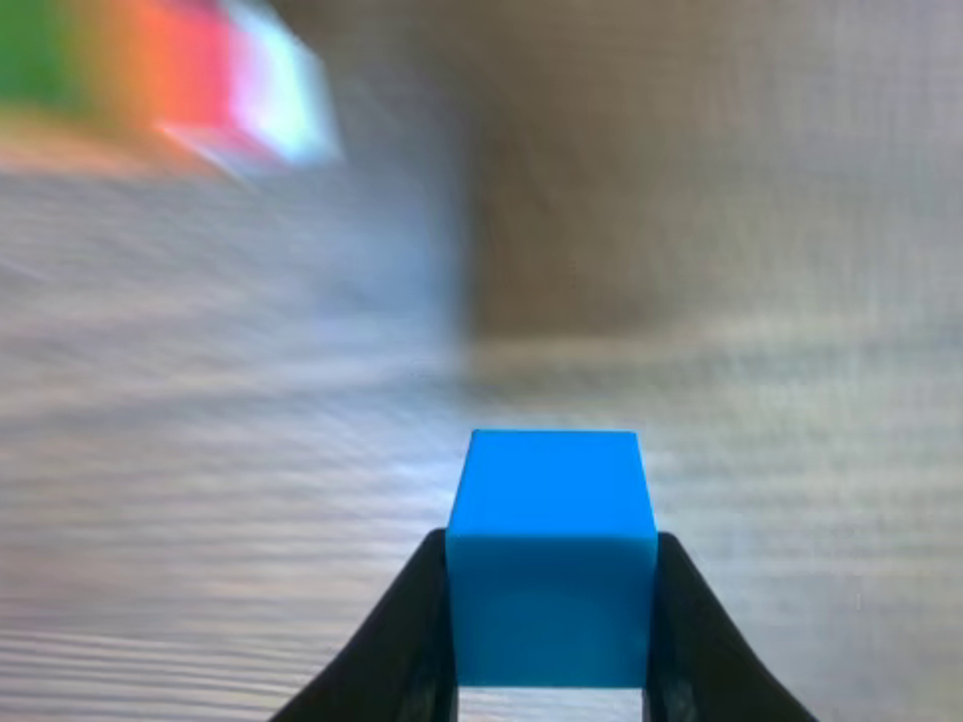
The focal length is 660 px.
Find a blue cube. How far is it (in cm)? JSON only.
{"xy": [552, 530], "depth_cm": 8.0}
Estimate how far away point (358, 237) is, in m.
0.178
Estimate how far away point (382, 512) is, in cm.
20.0
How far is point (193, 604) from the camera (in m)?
0.214
